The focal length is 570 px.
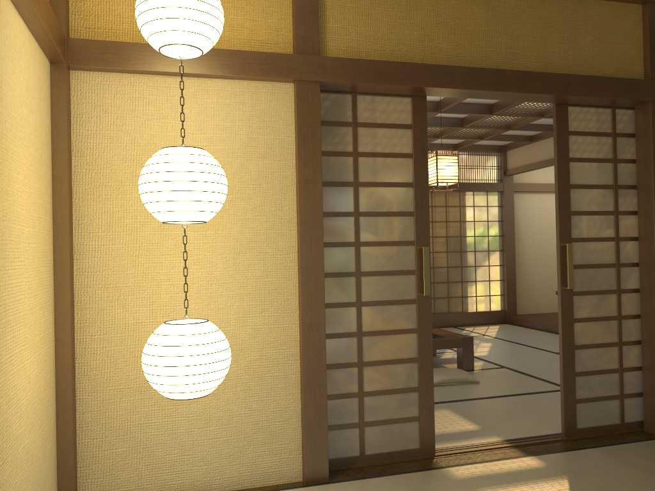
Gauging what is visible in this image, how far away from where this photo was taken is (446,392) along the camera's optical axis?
5022 millimetres

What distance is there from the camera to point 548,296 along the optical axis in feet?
32.1

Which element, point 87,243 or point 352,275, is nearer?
point 87,243

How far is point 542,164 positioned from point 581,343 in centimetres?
534

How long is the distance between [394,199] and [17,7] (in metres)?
2.16

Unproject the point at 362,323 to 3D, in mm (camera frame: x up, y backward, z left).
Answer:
(-467, -3409, -209)

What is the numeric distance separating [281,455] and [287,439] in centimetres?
9

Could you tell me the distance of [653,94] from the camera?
3765 mm

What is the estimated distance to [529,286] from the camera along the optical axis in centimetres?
970

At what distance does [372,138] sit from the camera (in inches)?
136

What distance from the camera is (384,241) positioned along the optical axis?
3452 mm

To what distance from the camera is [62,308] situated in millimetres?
2762

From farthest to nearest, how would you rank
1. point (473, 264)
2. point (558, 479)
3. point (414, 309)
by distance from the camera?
1. point (473, 264)
2. point (414, 309)
3. point (558, 479)

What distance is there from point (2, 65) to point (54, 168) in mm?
849

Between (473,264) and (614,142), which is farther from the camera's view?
(473,264)

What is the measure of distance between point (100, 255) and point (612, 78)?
3.31 m

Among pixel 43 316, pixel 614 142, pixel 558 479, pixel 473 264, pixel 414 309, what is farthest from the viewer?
pixel 473 264

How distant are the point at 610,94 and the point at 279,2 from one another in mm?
2195

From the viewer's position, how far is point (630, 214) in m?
3.94

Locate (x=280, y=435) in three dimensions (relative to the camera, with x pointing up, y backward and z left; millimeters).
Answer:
(-1051, -3134, 260)

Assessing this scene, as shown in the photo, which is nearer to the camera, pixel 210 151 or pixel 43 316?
pixel 43 316

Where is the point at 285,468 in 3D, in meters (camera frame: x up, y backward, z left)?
(-1.24, -3.14, 0.23)

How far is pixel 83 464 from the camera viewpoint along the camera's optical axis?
2866 millimetres
